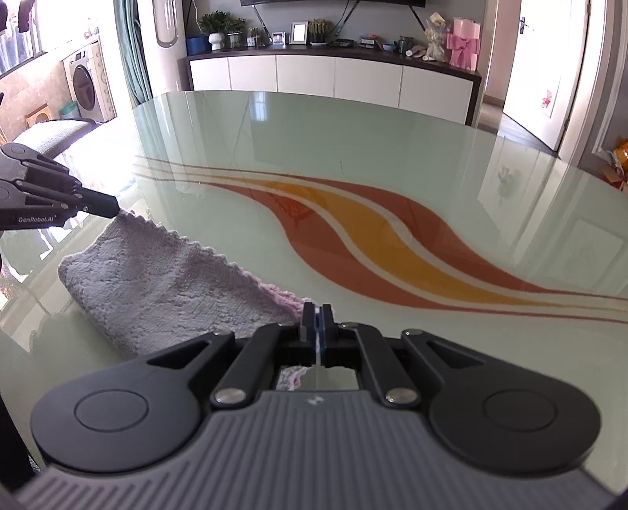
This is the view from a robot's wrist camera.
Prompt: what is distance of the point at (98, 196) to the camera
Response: 21.0 cm

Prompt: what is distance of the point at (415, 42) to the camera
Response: 135.7 cm

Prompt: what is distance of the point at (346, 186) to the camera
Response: 30.6 cm

